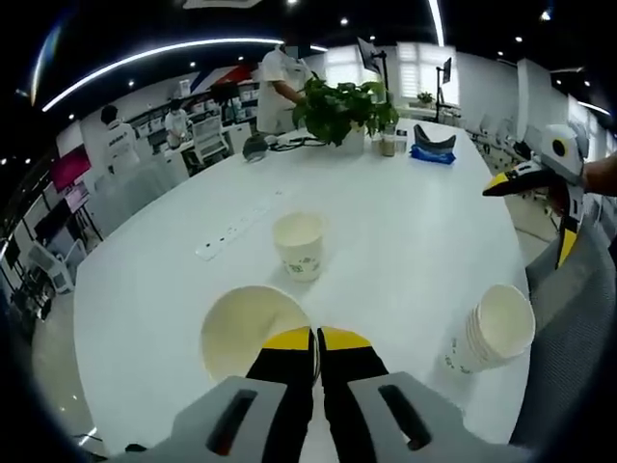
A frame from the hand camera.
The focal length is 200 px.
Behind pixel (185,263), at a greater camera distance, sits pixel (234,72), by 164 in.
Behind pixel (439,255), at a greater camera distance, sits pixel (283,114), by 39 in.
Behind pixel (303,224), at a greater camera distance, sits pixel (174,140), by 108 in.
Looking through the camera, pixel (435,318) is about 8 in away.
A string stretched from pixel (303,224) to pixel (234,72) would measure 271 in.
